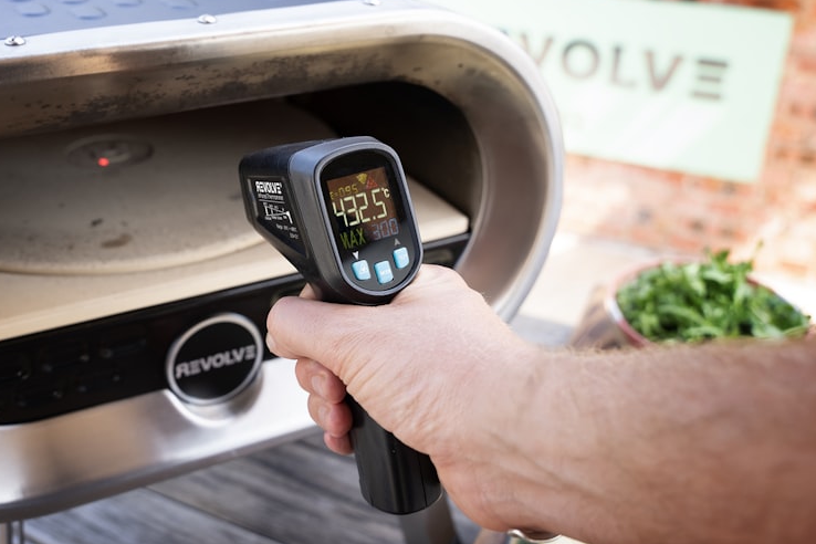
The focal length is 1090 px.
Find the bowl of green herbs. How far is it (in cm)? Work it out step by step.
Position in the image: (702, 303)
Edge pixels: (607, 301), (808, 316)
Apparent span = √((808 - 607)² + (316 - 301)²) = 202 px
Actual span ≈ 16.5 cm
Depth = focal length × actual span / apparent span = 1090 × 16.5 / 202 = 89.0 cm
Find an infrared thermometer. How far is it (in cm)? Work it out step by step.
Position in the image: (348, 267)
Edge pixels: (315, 144), (411, 512)
Apparent span = √((411 - 315)² + (512 - 144)²) = 380 px
Actual span ≈ 16.9 cm
Depth = focal length × actual span / apparent span = 1090 × 16.9 / 380 = 48.5 cm
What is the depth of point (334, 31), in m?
0.518
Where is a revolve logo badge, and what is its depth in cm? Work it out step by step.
Position in the image: (215, 359)
Edge pixels: (173, 390), (257, 328)
Apparent span = √((257 - 173)² + (390 - 328)²) = 104 px
Actual span ≈ 5.9 cm
Depth = focal length × actual span / apparent span = 1090 × 5.9 / 104 = 61.8 cm
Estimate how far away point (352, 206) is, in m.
0.479
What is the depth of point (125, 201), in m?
0.646
